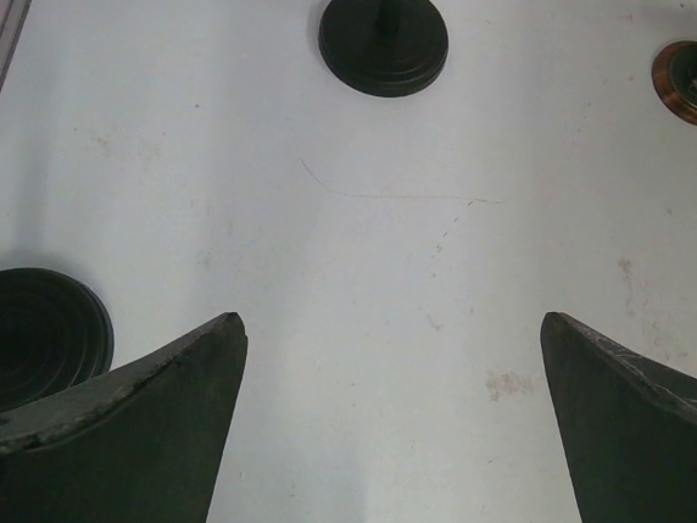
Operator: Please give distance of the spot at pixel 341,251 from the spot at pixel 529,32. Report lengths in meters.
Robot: In the real scene, the spot at pixel 341,251 and the spot at pixel 529,32 are separated by 0.281 meters, point to point.
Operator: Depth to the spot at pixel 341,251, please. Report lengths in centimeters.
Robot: The camera sees the spot at pixel 341,251 at a depth of 39.9 centimeters.
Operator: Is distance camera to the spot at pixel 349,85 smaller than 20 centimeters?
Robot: No
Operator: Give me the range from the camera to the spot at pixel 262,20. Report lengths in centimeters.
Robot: The camera sees the spot at pixel 262,20 at a depth of 45.7 centimeters.
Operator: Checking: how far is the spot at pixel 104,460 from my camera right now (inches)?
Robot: The range from the camera to the spot at pixel 104,460 is 3.3 inches.
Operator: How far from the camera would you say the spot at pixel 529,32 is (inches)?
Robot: The camera is separated from the spot at pixel 529,32 by 18.7 inches.
